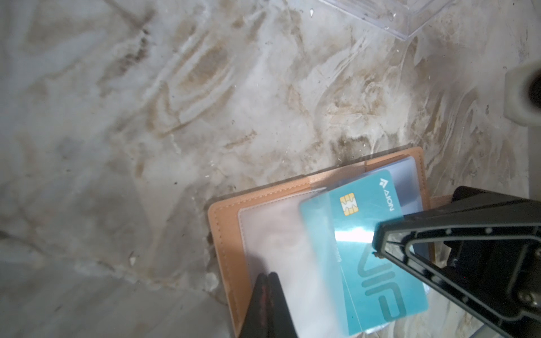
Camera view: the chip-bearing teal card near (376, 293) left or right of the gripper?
right
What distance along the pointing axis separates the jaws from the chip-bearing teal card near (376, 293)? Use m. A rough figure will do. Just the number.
0.01
